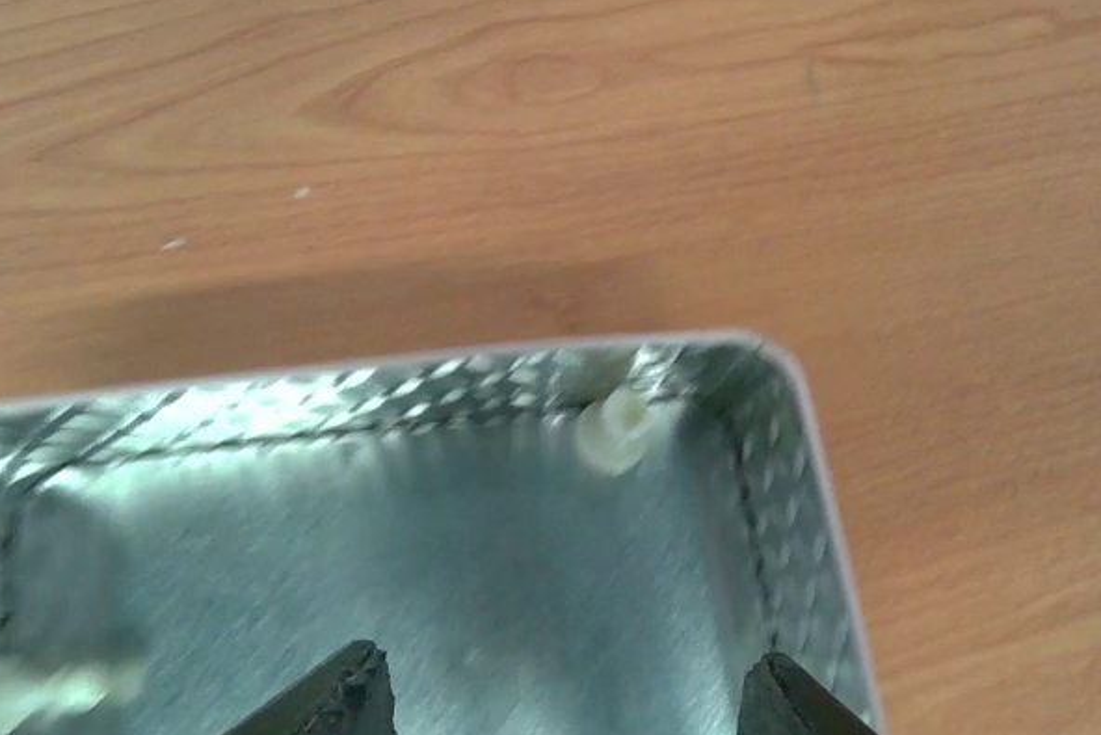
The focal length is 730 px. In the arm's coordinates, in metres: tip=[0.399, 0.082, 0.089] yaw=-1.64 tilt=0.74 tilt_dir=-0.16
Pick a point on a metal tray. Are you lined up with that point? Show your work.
Metal tray: pixel (571, 618)
Going straight down, the gripper lands at: (549, 656)
Gap right in the picture ~ 0.005 m
Gap up in the picture ~ 0.008 m
Picture right, in the arm's axes = (cos(yaw), sin(yaw)) = (cos(-1.64), sin(-1.64)) = (-0.069, -0.998)
Picture up, in the arm's axes = (-sin(yaw), cos(yaw)) = (0.998, -0.069)
Move = gap right * picture right + gap up * picture up = 0.005 * (-0.069, -0.998) + 0.008 * (0.998, -0.069) = (0.008, -0.006) m
New position = tip + move = (0.399, 0.082) + (0.008, -0.006) = (0.407, 0.076) m
Length of the move = sqrt(0.008**2 + (-0.006)**2) = 0.010 m
Lined up (within 0.02 m)? 0.010 < 0.02, so yes
